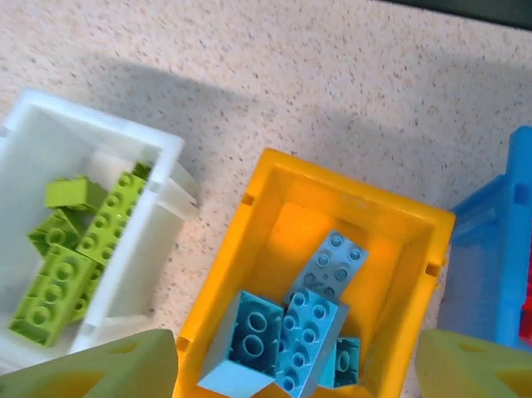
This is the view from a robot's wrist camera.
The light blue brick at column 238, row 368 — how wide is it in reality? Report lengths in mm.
Close to 39 millimeters.
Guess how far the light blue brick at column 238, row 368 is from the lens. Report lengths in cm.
I'd estimate 20.4 centimeters.
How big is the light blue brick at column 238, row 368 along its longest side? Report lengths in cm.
It's 6.1 centimeters long.
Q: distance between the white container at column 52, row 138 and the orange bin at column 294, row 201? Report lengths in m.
Estimated: 0.181 meters.
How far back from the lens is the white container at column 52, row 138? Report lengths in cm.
Its depth is about 26.6 centimeters.
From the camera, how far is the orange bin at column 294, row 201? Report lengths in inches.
It's 11.2 inches away.
